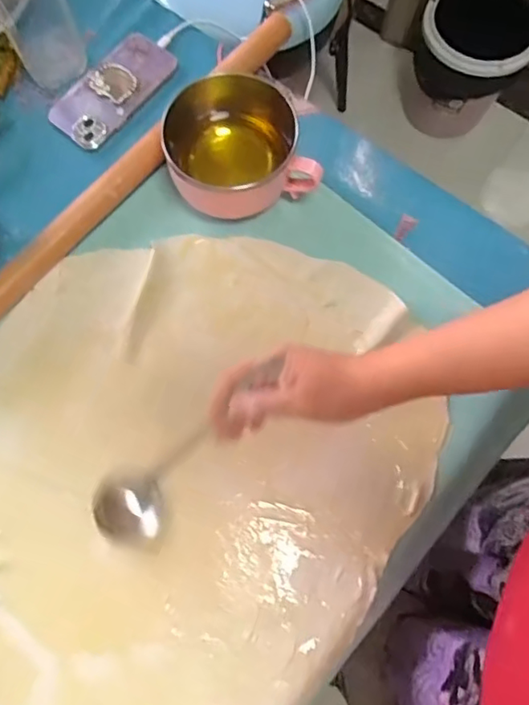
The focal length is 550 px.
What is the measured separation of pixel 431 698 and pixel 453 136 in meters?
1.446

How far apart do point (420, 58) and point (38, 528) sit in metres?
1.272

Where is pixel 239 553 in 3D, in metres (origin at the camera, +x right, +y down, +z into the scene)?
(-0.025, 0.187, 0.528)

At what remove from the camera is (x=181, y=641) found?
1.646 ft

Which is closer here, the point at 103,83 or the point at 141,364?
the point at 141,364

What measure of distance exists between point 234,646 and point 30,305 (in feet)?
1.265

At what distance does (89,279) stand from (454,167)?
1362mm

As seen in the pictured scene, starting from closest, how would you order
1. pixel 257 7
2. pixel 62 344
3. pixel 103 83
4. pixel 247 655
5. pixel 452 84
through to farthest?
pixel 247 655 → pixel 62 344 → pixel 103 83 → pixel 257 7 → pixel 452 84

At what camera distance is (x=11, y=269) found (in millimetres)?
565

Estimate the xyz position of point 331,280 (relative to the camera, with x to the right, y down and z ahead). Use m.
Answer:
(0.069, -0.078, 0.589)

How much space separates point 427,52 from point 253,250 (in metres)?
0.946

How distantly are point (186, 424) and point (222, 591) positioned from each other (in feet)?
0.511

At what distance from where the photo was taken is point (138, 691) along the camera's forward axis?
1.613ft

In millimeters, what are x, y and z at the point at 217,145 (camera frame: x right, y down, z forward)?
(-52, -230, 596)

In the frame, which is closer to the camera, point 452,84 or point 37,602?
point 37,602

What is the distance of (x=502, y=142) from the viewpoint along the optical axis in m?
1.549

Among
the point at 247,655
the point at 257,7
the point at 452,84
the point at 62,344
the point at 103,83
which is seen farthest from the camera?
the point at 452,84

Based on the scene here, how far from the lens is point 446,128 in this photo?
1540 mm

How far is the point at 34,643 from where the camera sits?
0.502 meters

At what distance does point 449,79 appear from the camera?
127.3cm

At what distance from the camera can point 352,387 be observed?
1.290 feet

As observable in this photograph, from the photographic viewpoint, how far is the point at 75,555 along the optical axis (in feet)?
1.694

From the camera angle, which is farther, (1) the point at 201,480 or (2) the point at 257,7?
(2) the point at 257,7
